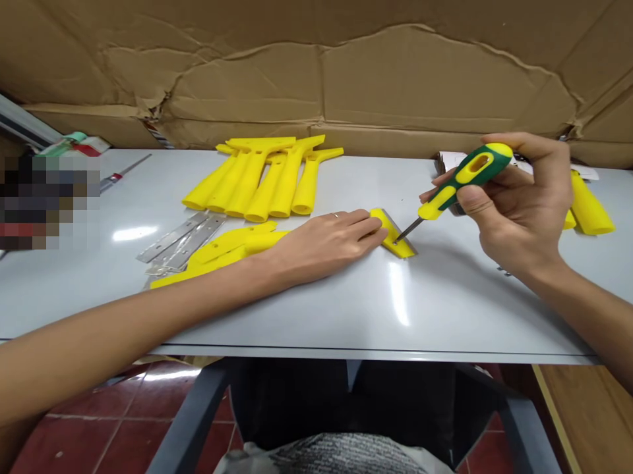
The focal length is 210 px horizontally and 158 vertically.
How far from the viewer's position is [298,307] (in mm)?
235

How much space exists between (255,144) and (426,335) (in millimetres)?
413

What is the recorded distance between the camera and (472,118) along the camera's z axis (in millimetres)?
287

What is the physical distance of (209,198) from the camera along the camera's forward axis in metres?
0.313

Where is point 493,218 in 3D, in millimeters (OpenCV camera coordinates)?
(134, -19, 140)

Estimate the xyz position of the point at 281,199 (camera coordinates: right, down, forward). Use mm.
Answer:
(-44, -67, 296)

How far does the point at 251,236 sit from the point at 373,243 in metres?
0.162

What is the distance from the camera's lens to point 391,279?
235 mm

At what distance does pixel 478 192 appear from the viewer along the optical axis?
147 millimetres

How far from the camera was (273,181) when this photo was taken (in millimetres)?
315

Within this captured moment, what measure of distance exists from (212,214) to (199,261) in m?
0.091

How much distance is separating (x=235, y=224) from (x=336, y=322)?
0.696ft

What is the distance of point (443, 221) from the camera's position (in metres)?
0.266

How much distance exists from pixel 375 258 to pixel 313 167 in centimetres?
21.6

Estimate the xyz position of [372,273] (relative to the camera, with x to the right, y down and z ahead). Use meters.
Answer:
(0.066, 0.057, 0.242)

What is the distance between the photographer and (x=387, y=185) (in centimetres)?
31.5

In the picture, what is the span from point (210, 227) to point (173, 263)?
7.0 centimetres

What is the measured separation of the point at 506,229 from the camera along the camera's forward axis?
13.1 centimetres
